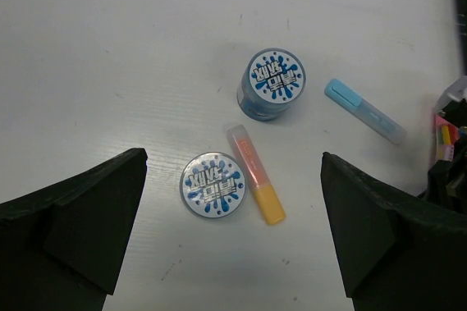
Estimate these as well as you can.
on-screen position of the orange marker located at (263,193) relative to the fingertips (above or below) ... Below.
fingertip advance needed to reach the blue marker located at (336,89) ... 20.5 cm.
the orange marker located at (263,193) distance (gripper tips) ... 21.8 cm.
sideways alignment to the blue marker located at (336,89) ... Right 11.9 cm.
